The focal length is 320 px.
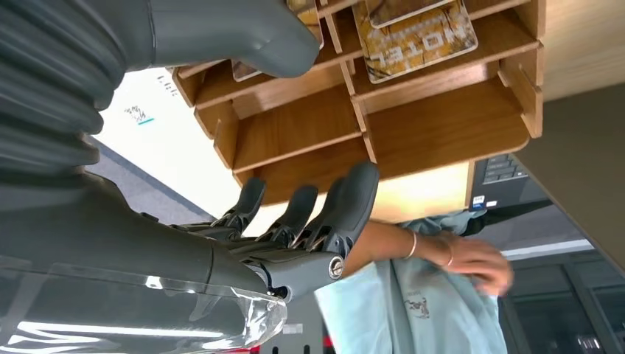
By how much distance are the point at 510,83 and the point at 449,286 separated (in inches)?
18.27

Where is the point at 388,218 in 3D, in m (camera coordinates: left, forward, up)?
(-0.146, 0.600, -0.071)

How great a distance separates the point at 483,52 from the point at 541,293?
3855 millimetres

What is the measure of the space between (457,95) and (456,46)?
0.080 metres

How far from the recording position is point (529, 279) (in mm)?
3183

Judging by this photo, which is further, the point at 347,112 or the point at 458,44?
the point at 347,112

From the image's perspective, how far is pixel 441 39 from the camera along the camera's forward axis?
0.163 m

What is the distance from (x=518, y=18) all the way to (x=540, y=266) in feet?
12.827

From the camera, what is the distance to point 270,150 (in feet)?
0.750

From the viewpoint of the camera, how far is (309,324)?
1.006m

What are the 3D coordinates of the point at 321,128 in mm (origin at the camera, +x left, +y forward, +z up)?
(-7, 222, 37)

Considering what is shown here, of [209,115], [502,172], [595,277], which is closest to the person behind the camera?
[209,115]

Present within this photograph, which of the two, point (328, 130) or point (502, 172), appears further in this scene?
point (502, 172)

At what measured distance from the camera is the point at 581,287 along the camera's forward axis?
3.094 meters

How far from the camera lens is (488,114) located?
0.216 metres

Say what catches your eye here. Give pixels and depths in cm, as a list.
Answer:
- key card (413, 37): 16.8 cm

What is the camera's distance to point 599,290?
10.031ft

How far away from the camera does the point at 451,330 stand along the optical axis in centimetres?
53.9
